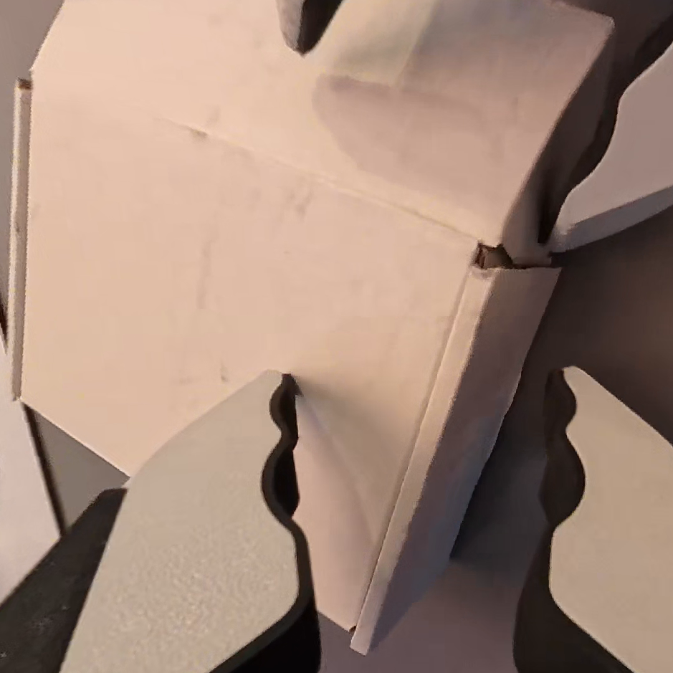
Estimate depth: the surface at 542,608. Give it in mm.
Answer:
It's roughly 67 mm from the lens.
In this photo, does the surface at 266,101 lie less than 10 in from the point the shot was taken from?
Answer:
Yes
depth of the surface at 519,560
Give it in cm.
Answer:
The depth is 16.7 cm.
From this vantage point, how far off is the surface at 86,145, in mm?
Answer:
Looks like 180 mm.
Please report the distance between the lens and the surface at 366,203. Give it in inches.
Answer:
I'd estimate 5.1 in.
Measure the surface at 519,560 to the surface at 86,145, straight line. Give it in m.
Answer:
About 0.173 m.
